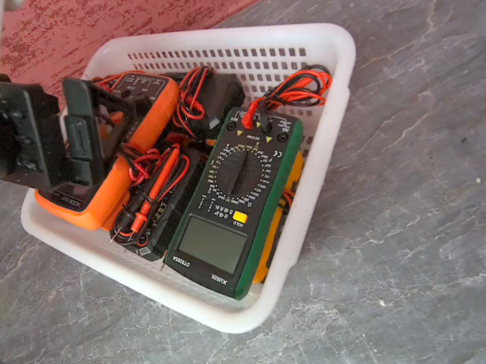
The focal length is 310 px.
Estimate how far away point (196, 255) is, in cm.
29.7
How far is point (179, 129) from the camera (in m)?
0.357
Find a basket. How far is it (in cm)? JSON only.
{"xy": [260, 52], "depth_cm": 32.5}
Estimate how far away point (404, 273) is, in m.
0.289
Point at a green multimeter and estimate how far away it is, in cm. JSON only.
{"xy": [216, 247], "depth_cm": 29.2}
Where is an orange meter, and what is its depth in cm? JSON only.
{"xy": [88, 206], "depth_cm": 27.7}
